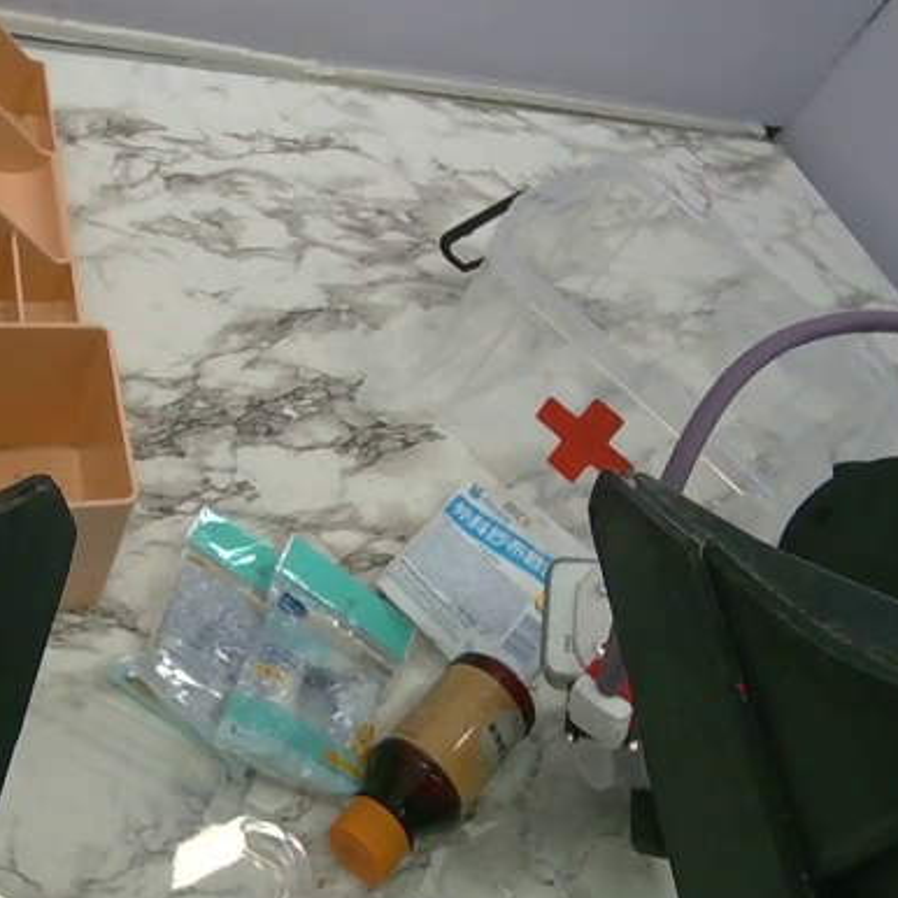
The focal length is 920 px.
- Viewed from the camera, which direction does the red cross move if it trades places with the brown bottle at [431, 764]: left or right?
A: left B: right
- A
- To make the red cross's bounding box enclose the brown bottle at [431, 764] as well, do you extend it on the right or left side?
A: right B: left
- B
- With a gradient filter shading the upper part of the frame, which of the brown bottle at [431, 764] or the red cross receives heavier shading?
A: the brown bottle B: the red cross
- B
